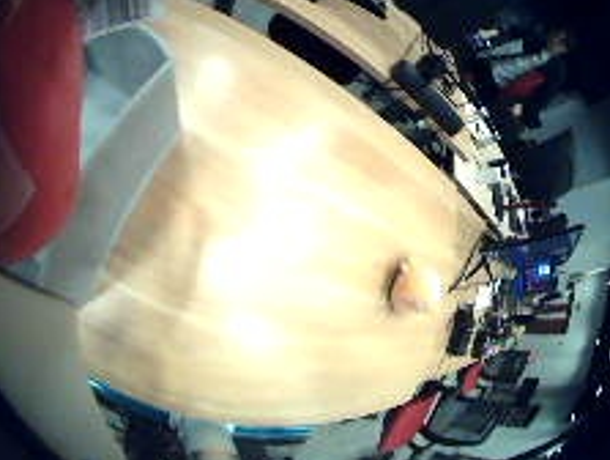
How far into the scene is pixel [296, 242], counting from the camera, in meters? Roughly 0.363 meters.
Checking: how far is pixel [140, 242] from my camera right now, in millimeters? 254 millimeters from the camera.
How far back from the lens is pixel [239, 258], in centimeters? The depth is 32.1 centimeters.
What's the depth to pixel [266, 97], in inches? It's about 12.9 inches away.
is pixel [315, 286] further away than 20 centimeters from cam Yes.
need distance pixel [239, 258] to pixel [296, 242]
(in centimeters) I get 10.0 centimeters.
